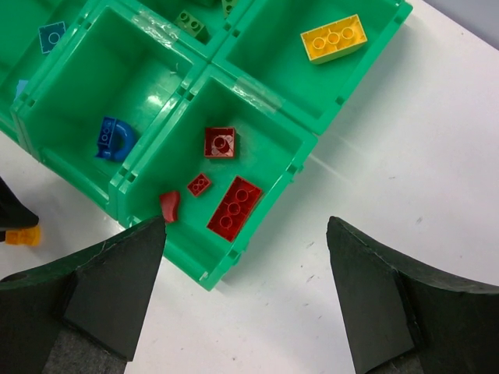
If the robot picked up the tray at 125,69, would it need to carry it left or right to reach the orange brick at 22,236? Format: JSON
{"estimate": "left"}

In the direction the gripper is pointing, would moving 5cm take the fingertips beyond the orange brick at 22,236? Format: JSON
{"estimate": false}

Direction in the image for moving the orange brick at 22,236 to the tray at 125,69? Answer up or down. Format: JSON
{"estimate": "up"}

